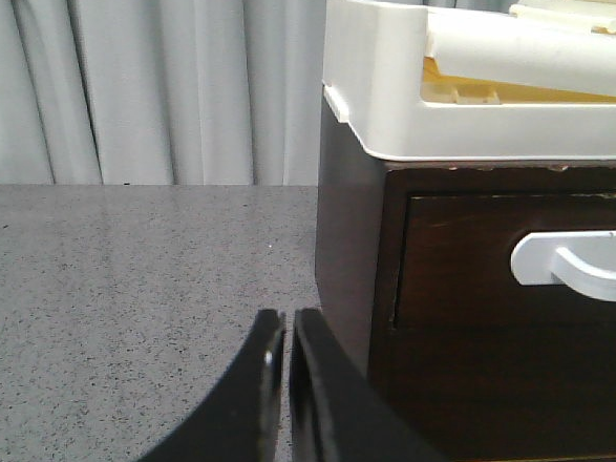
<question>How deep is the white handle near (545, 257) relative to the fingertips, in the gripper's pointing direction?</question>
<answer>13.8 centimeters.</answer>
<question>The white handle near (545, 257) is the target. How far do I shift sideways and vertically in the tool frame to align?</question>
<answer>13.1 centimeters to the right and 4.8 centimeters down.</answer>
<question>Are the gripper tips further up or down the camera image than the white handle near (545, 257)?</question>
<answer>Down.</answer>
